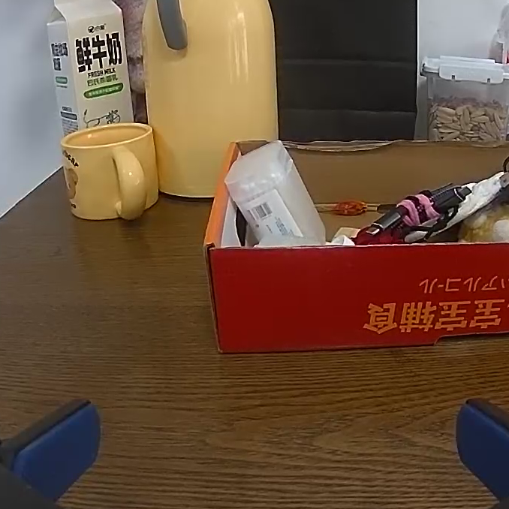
(1) Dragging the yellow mug to the right in the image: toward the centre or away from the centre?
Solution: toward the centre
(2) If this picture were rotated 90 degrees counterclockwise, which of the yellow mug or the yellow thermos jug would be further left?
Solution: the yellow thermos jug
(3) Does the yellow mug come after or before the image centre in a right-to-left scan?
Solution: after
(4) A scan reads the image's pixels row by row starting from the bottom. Which does it reach first, the yellow mug or the yellow thermos jug?
Solution: the yellow mug
